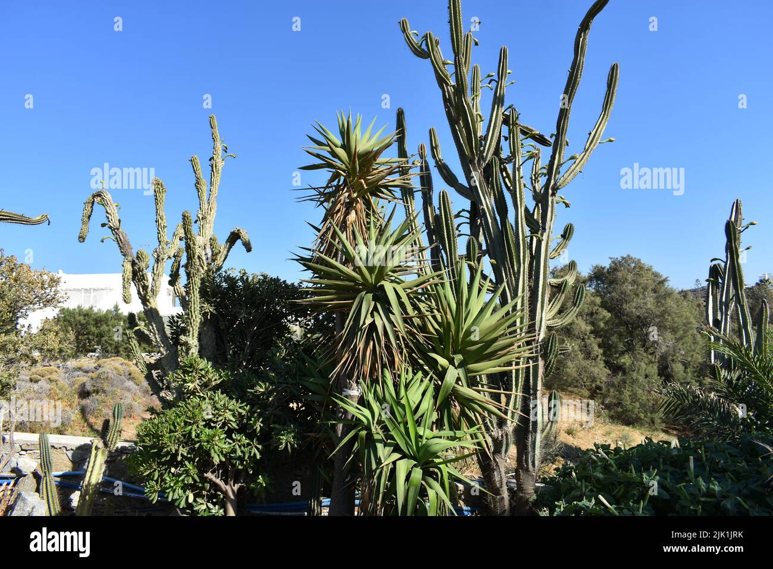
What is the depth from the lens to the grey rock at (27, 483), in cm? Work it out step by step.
Edges: (15, 484), (37, 484)
True size across the line of sight ≈ 32.1 cm
Apparent size = 37 − 15 = 22 px
Focal length ≈ 490 px
Depth = focal length × true size ÷ apparent size = 490 × 32.1 ÷ 22 = 715.0 cm
